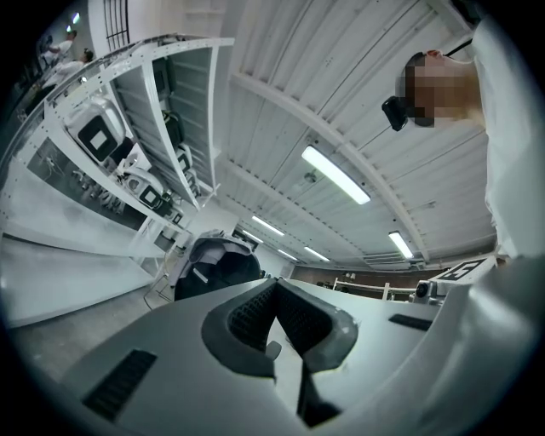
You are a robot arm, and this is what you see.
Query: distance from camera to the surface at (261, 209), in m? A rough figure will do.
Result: roughly 4.3 m
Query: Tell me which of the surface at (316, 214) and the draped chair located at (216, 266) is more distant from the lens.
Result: the surface at (316, 214)
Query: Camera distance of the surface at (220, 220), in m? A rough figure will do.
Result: roughly 5.2 m
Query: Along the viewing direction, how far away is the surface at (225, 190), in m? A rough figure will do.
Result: roughly 4.3 m
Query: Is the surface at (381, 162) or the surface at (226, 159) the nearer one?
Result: the surface at (381, 162)
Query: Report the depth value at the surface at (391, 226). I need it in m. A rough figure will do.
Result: roughly 2.2 m
